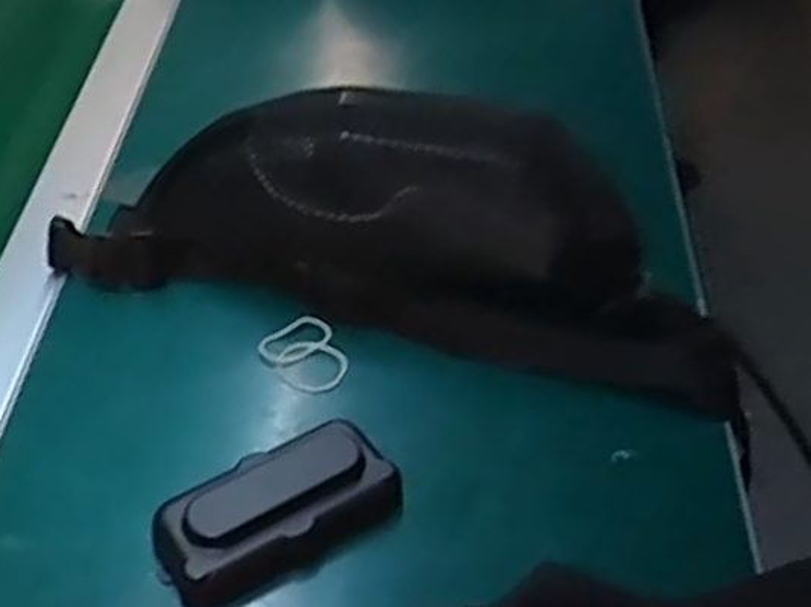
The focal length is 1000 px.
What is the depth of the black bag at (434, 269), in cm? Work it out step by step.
Opposite edges: (50, 219), (735, 360)
True size ≈ 37.1 cm
Apparent size = sqrt((735 - 50)^2 + (360 - 219)^2) = 699 px
Depth = focal length * true size / apparent size = 1000 * 37.1 / 699 = 53.1 cm
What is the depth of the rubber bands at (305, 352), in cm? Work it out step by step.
Opposite edges: (289, 323), (328, 392)
True size ≈ 4.1 cm
Apparent size = sqrt((328 - 289)^2 + (392 - 323)^2) = 79 px
Depth = focal length * true size / apparent size = 1000 * 4.1 / 79 = 51.9 cm
